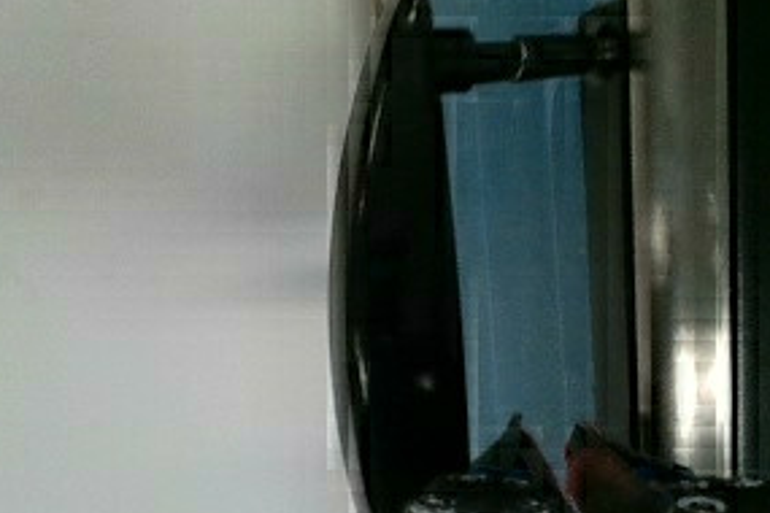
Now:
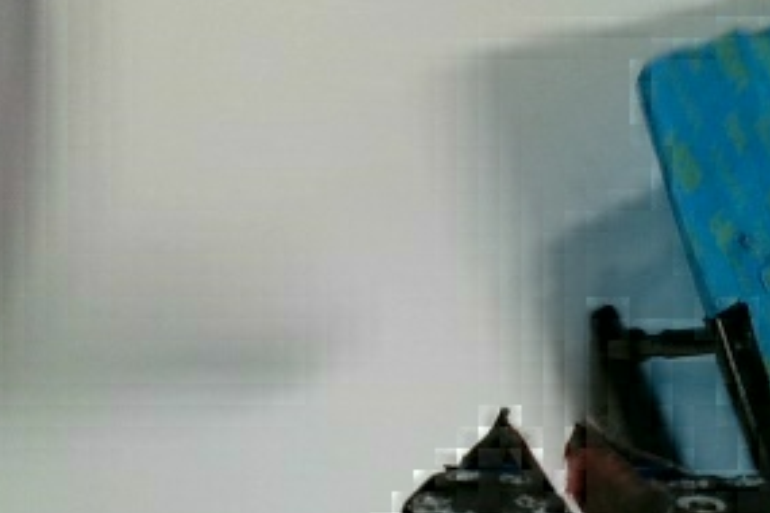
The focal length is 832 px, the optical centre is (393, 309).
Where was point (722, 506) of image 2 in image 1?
on the gripper
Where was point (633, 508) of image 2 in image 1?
on the gripper
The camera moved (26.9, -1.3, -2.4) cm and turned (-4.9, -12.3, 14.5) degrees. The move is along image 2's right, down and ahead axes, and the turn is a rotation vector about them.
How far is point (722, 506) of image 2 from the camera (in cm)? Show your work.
Match in image 1: it moves with the camera, so can't triangulate
Estimated depth ≈ 12.7 cm
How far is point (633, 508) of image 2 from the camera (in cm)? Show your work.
Match in image 1: it moves with the camera, so can't triangulate
Estimated depth ≈ 13.7 cm
